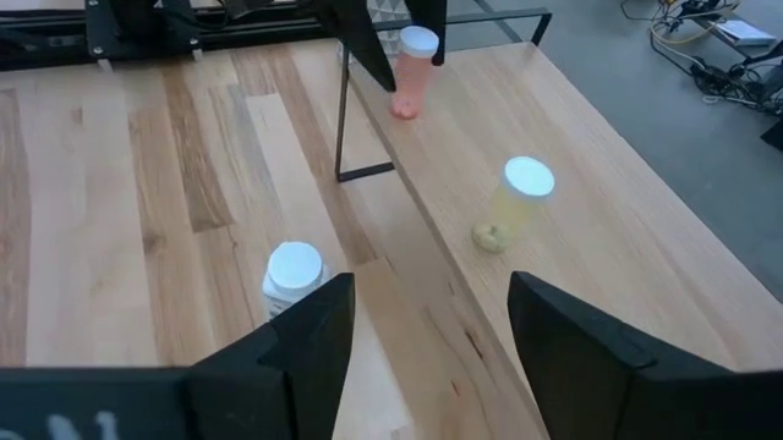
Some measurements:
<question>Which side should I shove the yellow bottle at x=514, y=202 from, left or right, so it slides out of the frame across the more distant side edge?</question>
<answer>right</answer>
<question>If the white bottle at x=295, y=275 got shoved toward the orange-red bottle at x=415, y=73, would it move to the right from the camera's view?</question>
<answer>yes</answer>
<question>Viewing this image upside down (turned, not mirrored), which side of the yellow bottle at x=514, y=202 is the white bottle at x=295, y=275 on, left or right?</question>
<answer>right</answer>
